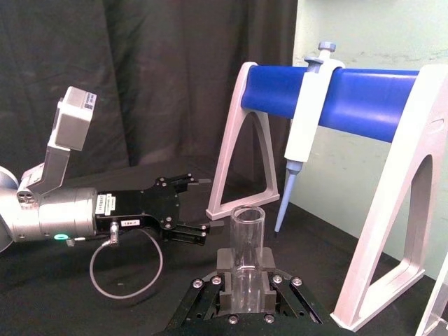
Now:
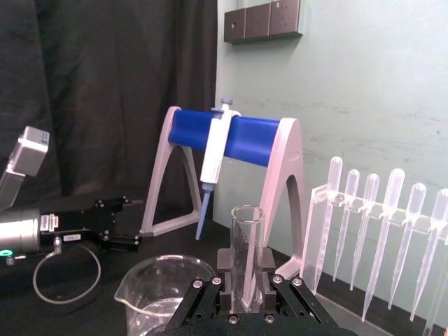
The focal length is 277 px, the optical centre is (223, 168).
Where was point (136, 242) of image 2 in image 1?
[203, 233]
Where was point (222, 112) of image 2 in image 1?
[320, 62]
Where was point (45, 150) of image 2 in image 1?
[88, 118]
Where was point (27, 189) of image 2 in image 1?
[96, 157]
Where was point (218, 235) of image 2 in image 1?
[296, 220]
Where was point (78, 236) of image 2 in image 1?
[137, 221]
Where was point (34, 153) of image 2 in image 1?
[76, 122]
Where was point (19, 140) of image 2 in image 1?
[59, 105]
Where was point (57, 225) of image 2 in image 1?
[113, 208]
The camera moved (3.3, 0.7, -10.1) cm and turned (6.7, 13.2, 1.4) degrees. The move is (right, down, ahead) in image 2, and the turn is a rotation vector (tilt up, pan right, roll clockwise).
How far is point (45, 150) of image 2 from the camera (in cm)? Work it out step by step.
Same point in image 1: (88, 118)
Lens distortion: small
Without the rotation = (88, 118) rotated by (-6.7, -13.2, -1.4) degrees = (-1, 150)
Parallax in x = -1 - 45 = -46 px
Pixels from centre = -1 - 223 = -224 px
Depth = (focal length · move right - pixels from centre · move ahead) / parallax = (277 · 3.3 - (-224) · (-10.1)) / (-46) = (914.1 - 2262.4) / (-46) = -1348.3 / (-46) = 29.3 cm
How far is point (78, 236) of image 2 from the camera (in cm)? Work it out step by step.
Same point in image 1: (137, 221)
Lens distortion: small
Without the rotation = (137, 221) rotated by (-6.7, -13.2, -1.4) degrees = (58, 267)
Parallax in y = 267 - 236 = 31 px
Pixels from centre = 267 - 168 = 99 px
Depth = (focal length · move down - pixels from centre · move ahead) / parallax = (277 · 0.7 - 99 · (-10.1)) / 31 = (193.9 - (-999.9)) / 31 = 1193.8 / 31 = 38.5 cm
